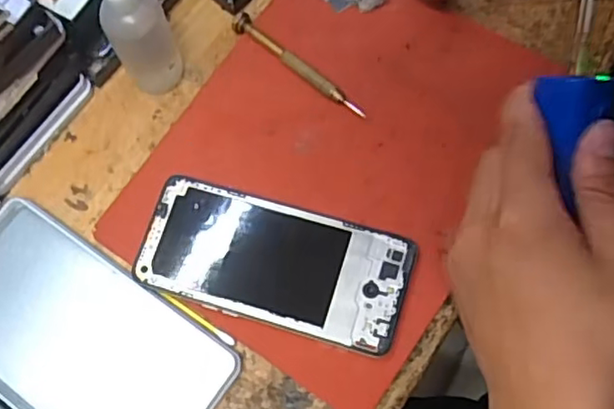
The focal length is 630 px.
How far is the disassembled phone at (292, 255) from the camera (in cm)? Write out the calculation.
Opposite edges: (147, 230), (403, 306)
Real size across the view ≈ 15.7 cm
Apparent size = √((403 − 147)² + (306 − 230)²) = 267 px
Depth = focal length × real size ÷ apparent size = 630 × 15.7 ÷ 267 = 37.0 cm
